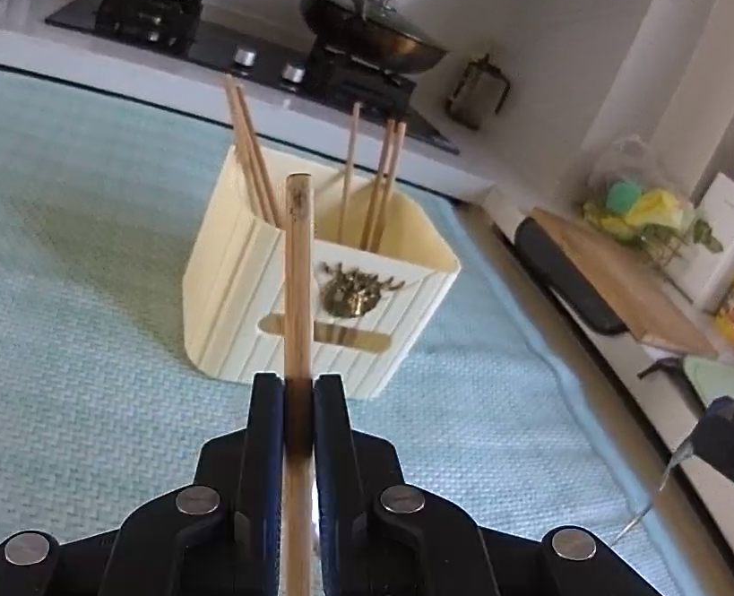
### Next: the chopstick seen at column 297, row 284 or the spot at column 228, row 317, which is closer to the camera? Tell me briefly.
The chopstick seen at column 297, row 284, it seems.

### Next: the spot at column 712, row 334 or the spot at column 19, row 67, which is closer to the camera? Tell me briefly.
The spot at column 19, row 67, it seems.

### Next: the spot at column 363, row 590 or the spot at column 276, row 11, which is closer to the camera? Tell me briefly.
The spot at column 363, row 590, it seems.

### Next: the spot at column 97, row 169 or the spot at column 542, row 336, which is closer to the camera? Tell me briefly.
The spot at column 97, row 169, it seems.

### Q: distance between the spot at column 97, row 169 and the chopstick seen at column 297, row 284? Report lengths in centimeters. Tell me briefly.
~47.3 centimeters

